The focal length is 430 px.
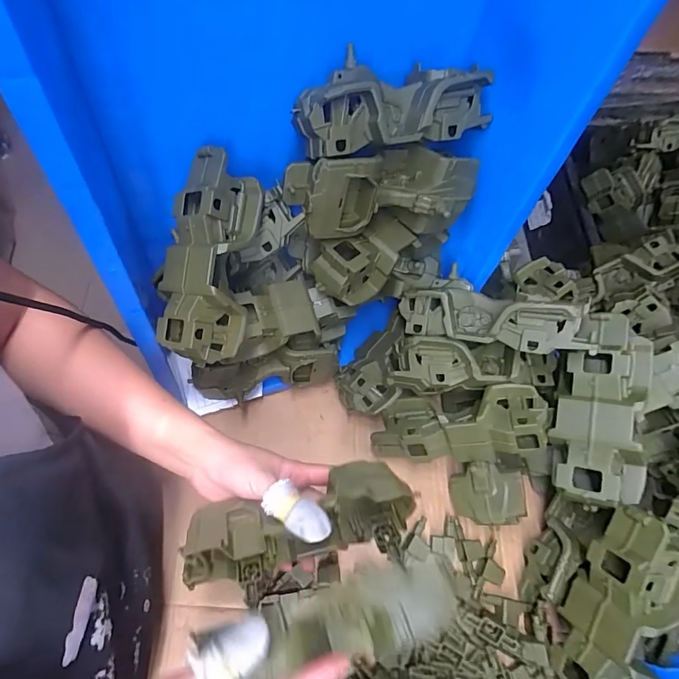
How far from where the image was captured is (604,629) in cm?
42.8

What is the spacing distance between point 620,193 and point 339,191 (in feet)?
1.99

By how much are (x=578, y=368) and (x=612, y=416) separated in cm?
5.2

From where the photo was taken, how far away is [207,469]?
1.087 ft

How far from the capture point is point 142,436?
0.33 metres

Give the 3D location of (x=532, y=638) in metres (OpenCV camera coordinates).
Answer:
(0.192, 0.309, 0.477)

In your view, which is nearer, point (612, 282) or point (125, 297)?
point (125, 297)

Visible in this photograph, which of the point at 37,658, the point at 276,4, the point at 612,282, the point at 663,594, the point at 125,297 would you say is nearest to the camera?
the point at 37,658

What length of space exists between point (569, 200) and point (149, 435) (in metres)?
0.86

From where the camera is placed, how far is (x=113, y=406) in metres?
0.32

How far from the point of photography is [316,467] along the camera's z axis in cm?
36.4

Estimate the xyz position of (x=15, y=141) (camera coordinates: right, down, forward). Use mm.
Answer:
(-1249, -759, 1481)

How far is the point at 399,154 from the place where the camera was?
44.6 cm

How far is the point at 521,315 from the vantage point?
0.46 meters

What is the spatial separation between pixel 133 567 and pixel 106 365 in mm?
165

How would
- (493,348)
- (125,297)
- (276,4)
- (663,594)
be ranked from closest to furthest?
(125,297) → (276,4) → (663,594) → (493,348)

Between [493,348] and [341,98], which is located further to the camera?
[493,348]

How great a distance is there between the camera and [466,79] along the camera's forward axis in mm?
393

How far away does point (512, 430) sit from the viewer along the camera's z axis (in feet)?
1.56

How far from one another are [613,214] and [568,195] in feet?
0.34

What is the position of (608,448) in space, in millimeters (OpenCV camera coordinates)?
(248, 104, 451)

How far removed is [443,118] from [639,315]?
369 mm
